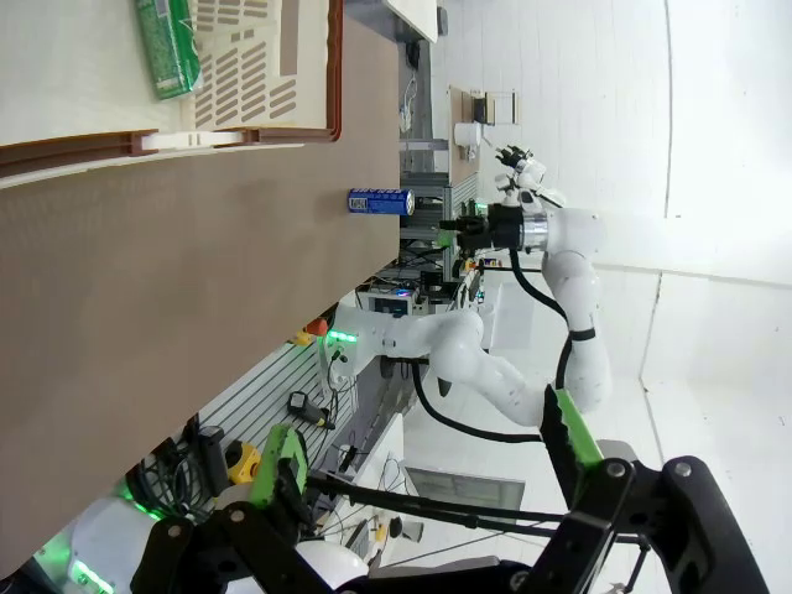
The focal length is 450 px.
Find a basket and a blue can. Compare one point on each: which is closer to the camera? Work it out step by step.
Basket: at (186, 136), depth: about 22.3 cm
Blue can: at (380, 201), depth: about 91.4 cm
Depths: 22.3 < 91.4
Closer to the camera: basket
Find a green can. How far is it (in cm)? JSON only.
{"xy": [167, 42], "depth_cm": 35.1}
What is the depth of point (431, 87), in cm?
412.2
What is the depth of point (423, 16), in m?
1.22
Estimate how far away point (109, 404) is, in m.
0.40
